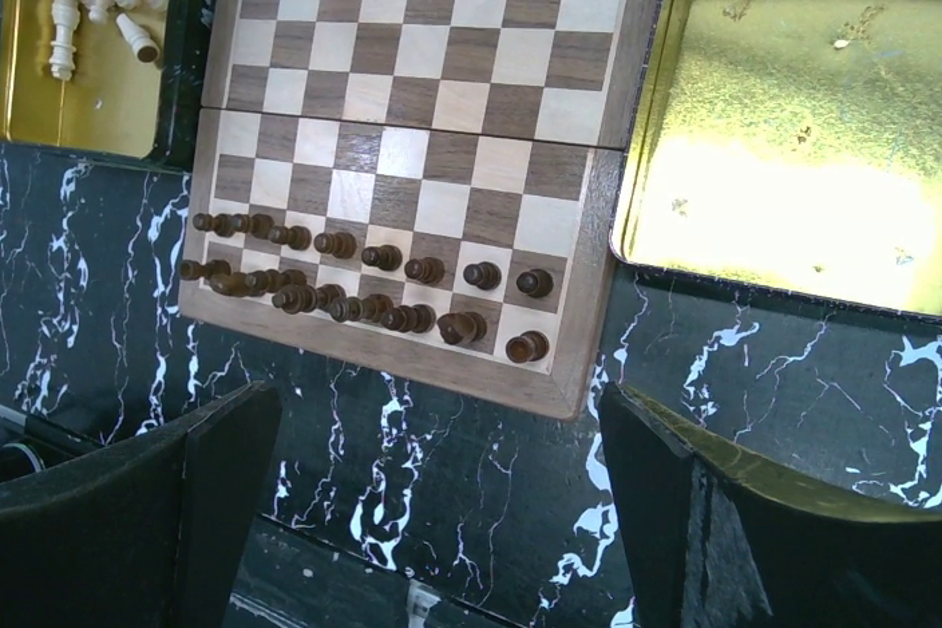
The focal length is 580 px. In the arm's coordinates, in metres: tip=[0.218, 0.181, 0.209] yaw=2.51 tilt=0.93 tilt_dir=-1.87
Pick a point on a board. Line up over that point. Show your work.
Board: pixel (462, 190)
Spot straight below the gripper: (575, 357)
Gap right in the image ≈ -0.062 m
Gap up in the image ≈ 0.093 m
Image right, in the arm's axes = (cos(yaw), sin(yaw)) = (cos(2.51), sin(2.51)) = (-0.807, 0.590)
Image up, in the arm's axes = (-sin(yaw), cos(yaw)) = (-0.590, -0.807)
Move = gap right × image right + gap up × image up = -0.062 × (-0.807, 0.590) + 0.093 × (-0.590, -0.807) = (-0.005, -0.112) m
Target = tip + move = (0.218, 0.181) + (-0.005, -0.112) = (0.213, 0.069) m
Distance to move = √((-0.005)² + (-0.112)²) = 0.112 m
Lined up to begin with (within 0.02 m)? 0.112 ≥ 0.02, so no
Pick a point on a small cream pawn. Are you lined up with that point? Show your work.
Small cream pawn: pixel (135, 34)
Spot straight below the gripper: (575, 357)
Gap right in the image ≈ -0.320 m
Gap up in the image ≈ 0.231 m
Image right, in the arm's axes = (cos(yaw), sin(yaw)) = (cos(2.51), sin(2.51)) = (-0.807, 0.590)
Image up, in the arm's axes = (-sin(yaw), cos(yaw)) = (-0.590, -0.807)
Move = gap right × image right + gap up × image up = -0.320 × (-0.807, 0.590) + 0.231 × (-0.590, -0.807) = (0.122, -0.375) m
Target = tip + move = (0.218, 0.181) + (0.122, -0.375) = (0.340, -0.194) m
Distance to move = √(0.122² + (-0.375)²) = 0.394 m
Lined up (within 0.02 m)? 0.394 ≥ 0.02, so no
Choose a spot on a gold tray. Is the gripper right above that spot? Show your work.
Gold tray: pixel (828, 168)
Spot straight below the gripper: (575, 357)
Gap right in the image ≈ 0.120 m
Gap up in the image ≈ 0.093 m
Image right, in the arm's axes = (cos(yaw), sin(yaw)) = (cos(2.51), sin(2.51)) = (-0.807, 0.590)
Image up, in the arm's axes = (-sin(yaw), cos(yaw)) = (-0.590, -0.807)
Move = gap right × image right + gap up × image up = 0.120 × (-0.807, 0.590) + 0.093 × (-0.590, -0.807) = (-0.152, -0.004) m
Target = tip + move = (0.218, 0.181) + (-0.152, -0.004) = (0.066, 0.177) m
Distance to move = √((-0.152)² + (-0.004)²) = 0.152 m
Lined up (within 0.02 m)? 0.152 ≥ 0.02, so no
